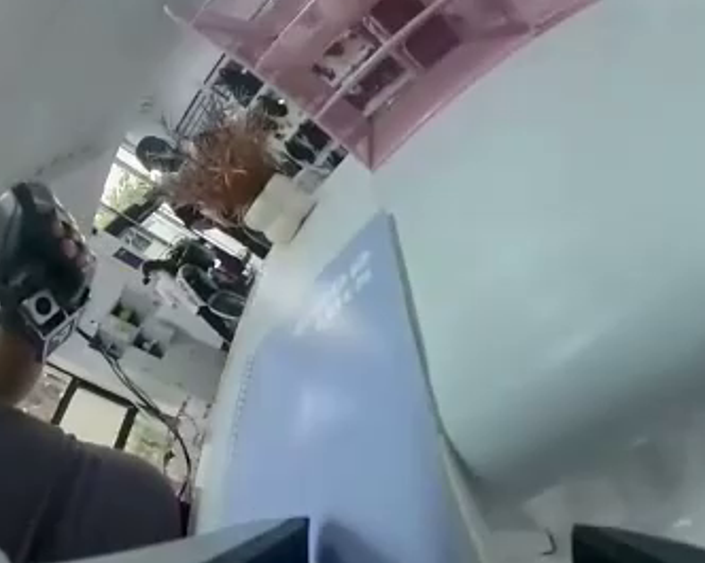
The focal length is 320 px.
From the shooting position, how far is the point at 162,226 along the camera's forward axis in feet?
21.857

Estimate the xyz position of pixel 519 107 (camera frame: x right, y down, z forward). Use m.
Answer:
(0.113, -0.136, 0.216)

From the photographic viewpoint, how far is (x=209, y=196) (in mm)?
532

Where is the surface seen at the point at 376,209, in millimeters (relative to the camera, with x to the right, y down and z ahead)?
(22, -68, 315)

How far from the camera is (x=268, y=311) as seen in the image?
1.520 ft

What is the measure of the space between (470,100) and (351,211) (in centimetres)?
17.0

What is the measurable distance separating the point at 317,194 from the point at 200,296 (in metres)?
3.174

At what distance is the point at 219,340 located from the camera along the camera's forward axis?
4.641 metres

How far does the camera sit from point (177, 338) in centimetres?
437.3

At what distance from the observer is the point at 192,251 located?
18.433 ft

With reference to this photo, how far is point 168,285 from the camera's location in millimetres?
3319

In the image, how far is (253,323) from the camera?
515 mm

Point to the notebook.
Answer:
(353,468)
